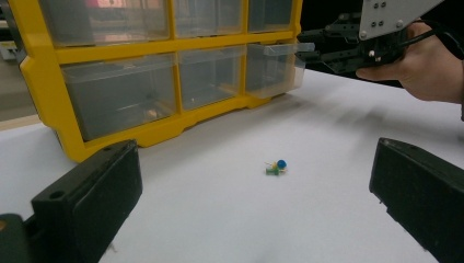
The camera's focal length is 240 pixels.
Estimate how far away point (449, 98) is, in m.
0.309
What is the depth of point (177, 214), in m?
0.204
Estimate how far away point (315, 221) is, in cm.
20.3
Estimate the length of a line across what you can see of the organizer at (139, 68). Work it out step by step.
Physical size ≈ 36.4 cm
Edge pixels: (26, 81), (300, 81)
Apparent size = 300 - 26 = 274 px
